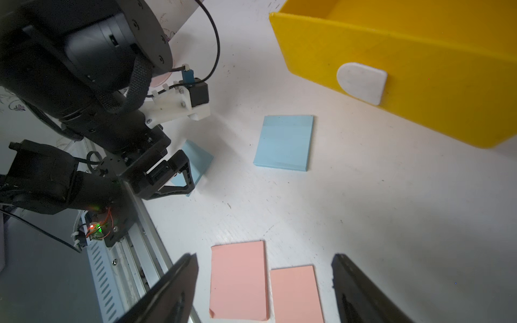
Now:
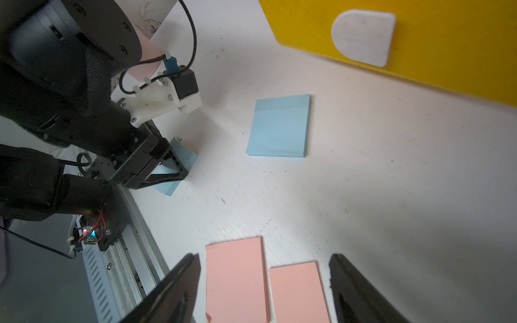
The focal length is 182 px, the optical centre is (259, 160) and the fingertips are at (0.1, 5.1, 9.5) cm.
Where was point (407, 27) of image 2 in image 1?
[396, 79]
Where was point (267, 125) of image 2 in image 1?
[274, 139]
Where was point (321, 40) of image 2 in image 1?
[327, 77]
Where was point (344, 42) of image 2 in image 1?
[347, 83]
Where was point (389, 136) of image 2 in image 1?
[381, 158]
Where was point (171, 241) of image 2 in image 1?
[177, 240]
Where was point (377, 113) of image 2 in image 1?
[371, 137]
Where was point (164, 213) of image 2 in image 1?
[171, 214]
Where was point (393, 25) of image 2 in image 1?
[385, 79]
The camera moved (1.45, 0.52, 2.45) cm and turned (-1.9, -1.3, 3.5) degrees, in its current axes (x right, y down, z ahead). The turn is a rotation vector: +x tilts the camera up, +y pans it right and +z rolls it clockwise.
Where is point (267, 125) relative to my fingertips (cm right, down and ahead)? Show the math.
Match in image 1: (274, 139)
Lens distortion: small, but non-square pixels can throw off triangulation
Depth by eye ≈ 24.5 cm
Right of the camera ≈ 1.1 cm
Down from the camera ≈ -4.4 cm
From the fingertips = (right, down, depth) - fingertips = (1.1, -4.4, 24.5) - (0.1, 5.1, 9.5) = (1.0, -9.5, 15.0) cm
Between the fingers? no
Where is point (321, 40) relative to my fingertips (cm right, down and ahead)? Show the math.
Match in image 1: (327, 77)
Lens distortion: small, but non-square pixels can throw off triangulation
Depth by eye ≈ 16.7 cm
Right of the camera ≈ 5.7 cm
Down from the camera ≈ -10.3 cm
From the fingertips = (right, down, depth) - fingertips = (5.7, -10.3, 16.7) - (0.1, 5.1, 9.5) = (5.6, -15.4, 7.2) cm
Between the fingers? no
